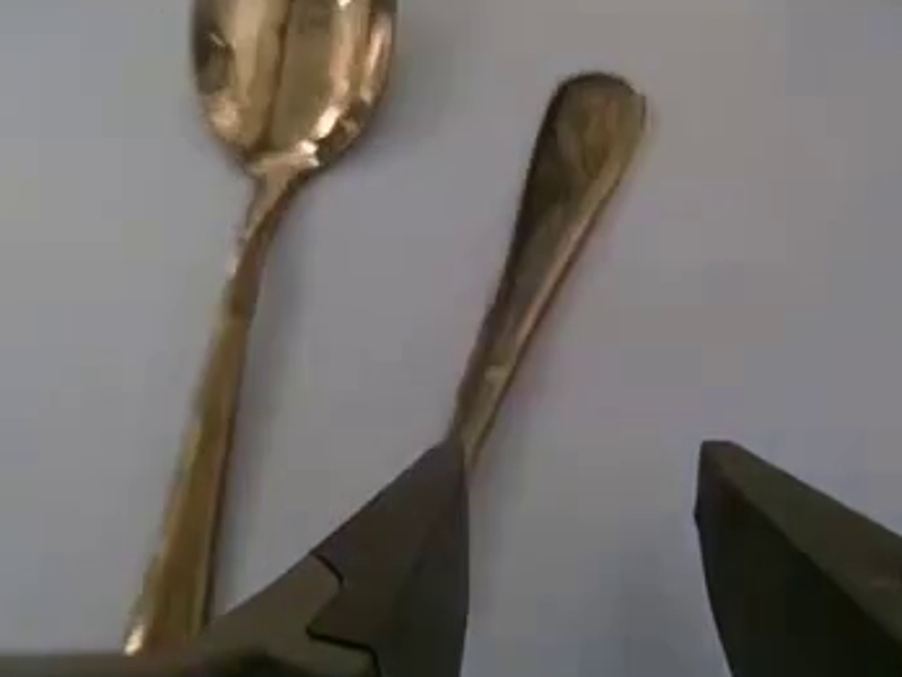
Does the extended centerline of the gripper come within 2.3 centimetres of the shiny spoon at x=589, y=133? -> Nope.
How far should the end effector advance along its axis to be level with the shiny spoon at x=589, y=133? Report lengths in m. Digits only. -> 0.073
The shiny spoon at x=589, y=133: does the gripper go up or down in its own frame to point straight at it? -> up
